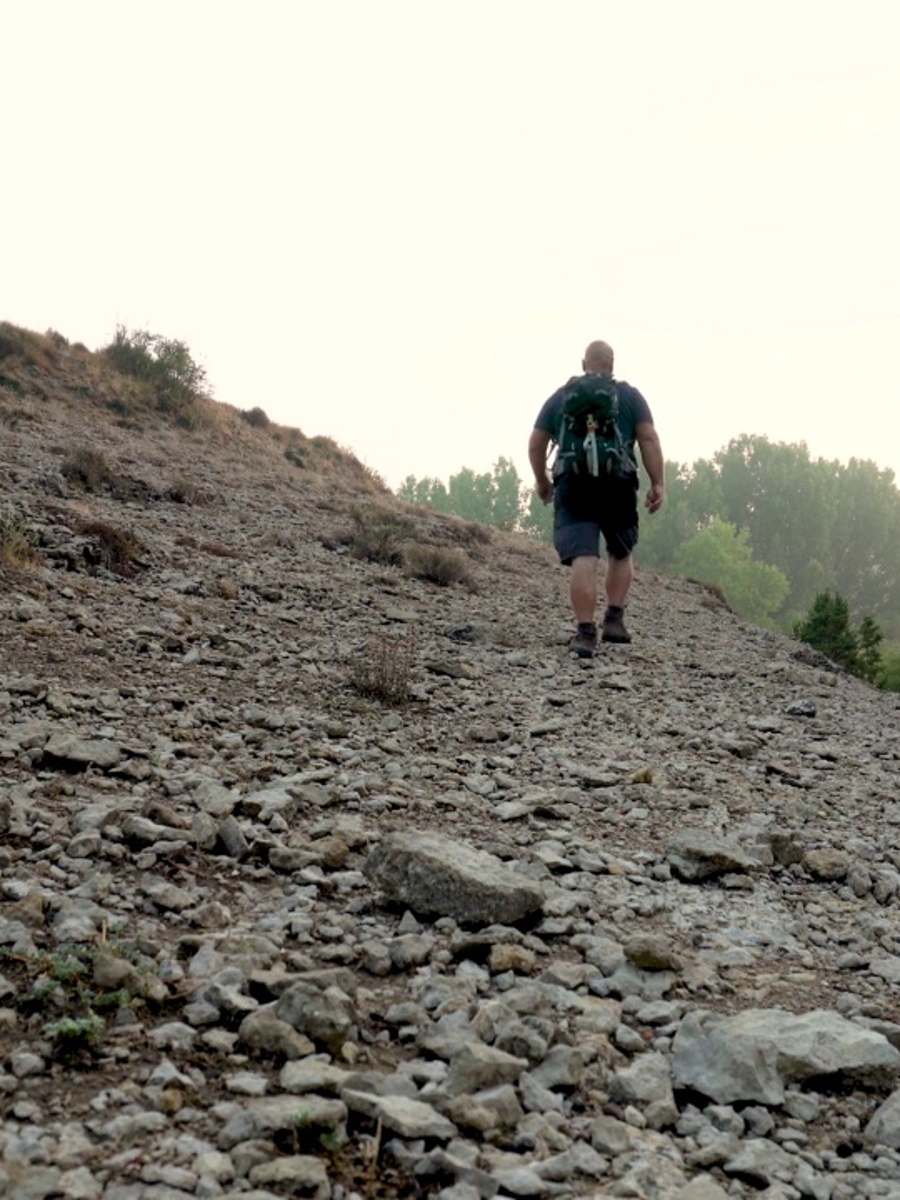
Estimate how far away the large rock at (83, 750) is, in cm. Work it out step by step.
Endpoints: (42, 747), (123, 758)
Actual size ≈ 33.9 cm
Apparent size = √((123 − 42)² + (758 − 747)²) = 82 px
Focal length ≈ 1000 px
Depth = focal length × actual size ÷ apparent size = 1000 × 33.9 ÷ 82 = 413.4 cm
